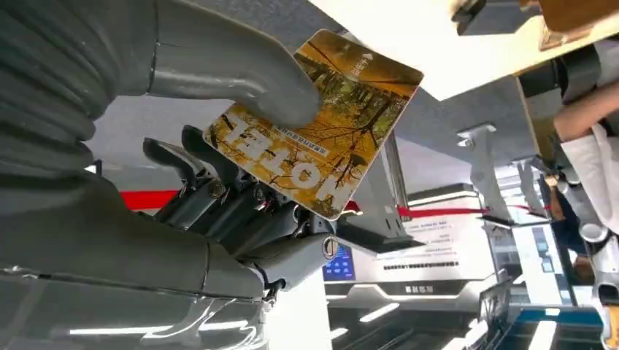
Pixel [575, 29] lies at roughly 0.16 m from the camera.
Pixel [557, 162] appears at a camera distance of 1.58 m.
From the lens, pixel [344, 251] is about 8.34 m away.
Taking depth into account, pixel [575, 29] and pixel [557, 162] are 1.80 m apart.
